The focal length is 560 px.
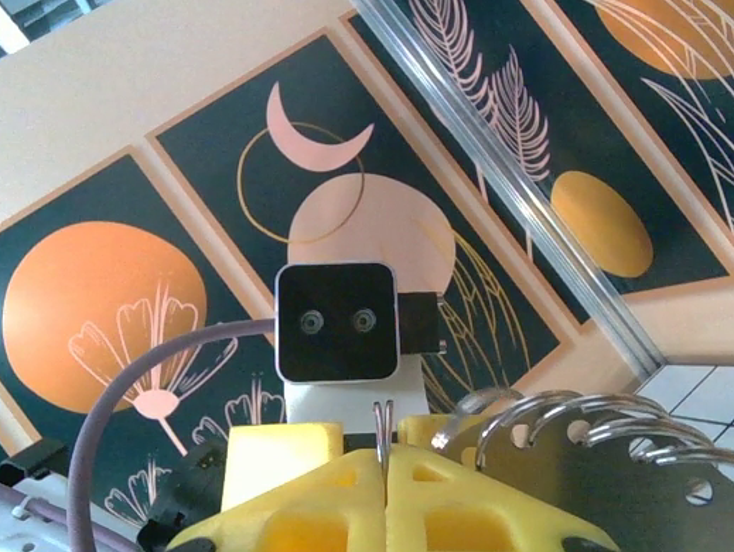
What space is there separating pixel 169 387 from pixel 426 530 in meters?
0.754

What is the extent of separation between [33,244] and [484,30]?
668 millimetres

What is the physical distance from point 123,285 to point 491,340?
21.07 inches

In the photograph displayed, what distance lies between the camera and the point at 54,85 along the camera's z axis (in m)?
0.782

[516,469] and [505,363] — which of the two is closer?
[516,469]

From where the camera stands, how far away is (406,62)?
868mm

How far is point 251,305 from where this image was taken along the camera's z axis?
0.796 meters

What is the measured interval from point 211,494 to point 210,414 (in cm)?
55.2

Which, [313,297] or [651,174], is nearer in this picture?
[313,297]

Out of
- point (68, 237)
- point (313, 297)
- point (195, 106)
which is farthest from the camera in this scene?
point (195, 106)

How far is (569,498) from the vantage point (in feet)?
0.397

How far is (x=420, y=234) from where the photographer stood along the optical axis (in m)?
0.851

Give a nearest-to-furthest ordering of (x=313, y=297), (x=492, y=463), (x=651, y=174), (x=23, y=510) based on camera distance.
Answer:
(x=492, y=463), (x=313, y=297), (x=23, y=510), (x=651, y=174)

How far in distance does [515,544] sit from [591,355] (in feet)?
2.867

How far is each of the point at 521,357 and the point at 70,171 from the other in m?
0.704

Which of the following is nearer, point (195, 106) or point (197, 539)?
point (197, 539)

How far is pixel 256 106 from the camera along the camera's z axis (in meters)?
0.834

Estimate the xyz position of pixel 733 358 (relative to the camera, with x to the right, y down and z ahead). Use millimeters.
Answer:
(480, 109, 721)

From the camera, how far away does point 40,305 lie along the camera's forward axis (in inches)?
29.45

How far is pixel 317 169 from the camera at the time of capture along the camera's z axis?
0.839 m

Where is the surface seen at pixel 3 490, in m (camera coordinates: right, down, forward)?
(-0.205, 0.121, 0.315)

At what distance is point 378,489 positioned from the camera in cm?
7.5

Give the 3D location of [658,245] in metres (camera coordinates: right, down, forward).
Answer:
(0.374, -0.039, 0.709)
